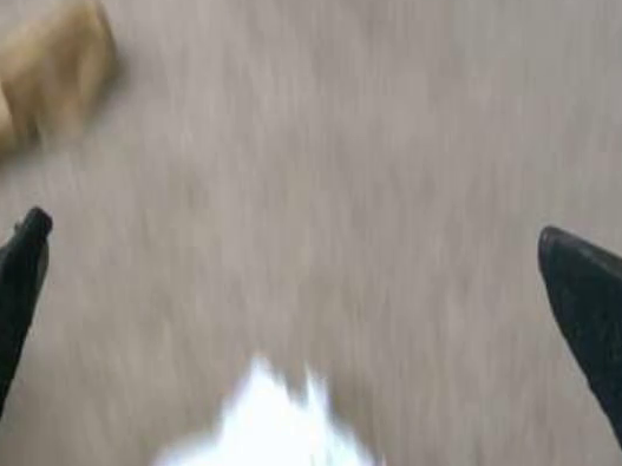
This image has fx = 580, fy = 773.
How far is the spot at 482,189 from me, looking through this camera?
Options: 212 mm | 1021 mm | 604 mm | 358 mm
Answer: 358 mm
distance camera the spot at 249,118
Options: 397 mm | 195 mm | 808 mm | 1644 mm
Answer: 397 mm
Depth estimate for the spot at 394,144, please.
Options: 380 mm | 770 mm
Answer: 380 mm
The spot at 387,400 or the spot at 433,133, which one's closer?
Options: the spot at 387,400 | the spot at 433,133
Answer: the spot at 387,400
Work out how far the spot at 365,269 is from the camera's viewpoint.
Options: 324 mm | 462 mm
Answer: 324 mm
